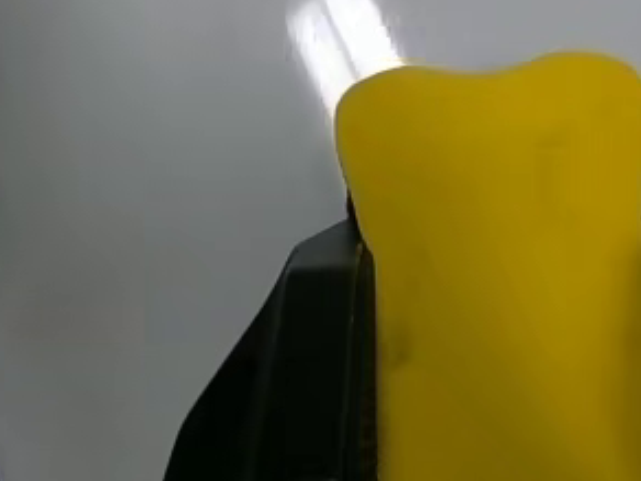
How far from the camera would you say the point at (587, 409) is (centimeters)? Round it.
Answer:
Estimated at 8 cm.
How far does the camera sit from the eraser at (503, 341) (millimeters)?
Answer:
The eraser at (503, 341) sits about 81 mm away.
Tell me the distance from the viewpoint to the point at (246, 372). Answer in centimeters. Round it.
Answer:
Somewhere near 7 cm.
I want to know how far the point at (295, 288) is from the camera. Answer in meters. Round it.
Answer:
I'd say 0.08 m.
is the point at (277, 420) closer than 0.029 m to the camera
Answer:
no
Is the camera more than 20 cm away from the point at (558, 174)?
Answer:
no
